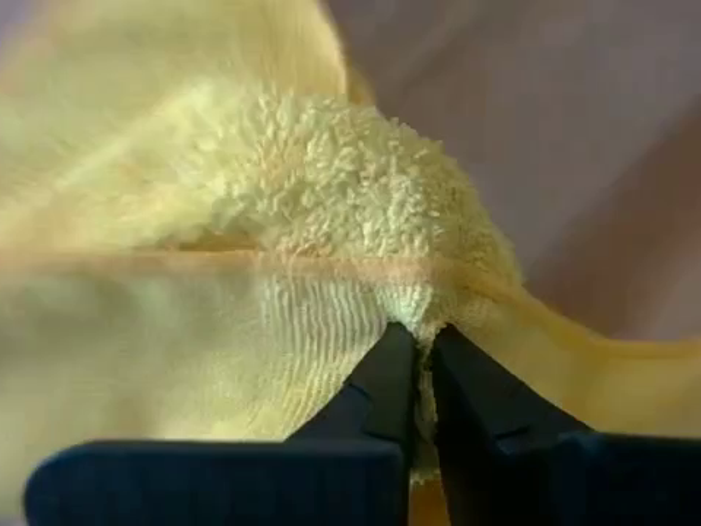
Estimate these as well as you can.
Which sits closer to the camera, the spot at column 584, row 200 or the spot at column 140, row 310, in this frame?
The spot at column 140, row 310 is closest.
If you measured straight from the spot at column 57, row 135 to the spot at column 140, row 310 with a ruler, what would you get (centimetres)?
5.1 centimetres or so.
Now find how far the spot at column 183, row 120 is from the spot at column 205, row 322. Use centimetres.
They're about 5.4 centimetres apart.
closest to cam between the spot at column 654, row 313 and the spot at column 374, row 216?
The spot at column 374, row 216 is closest.
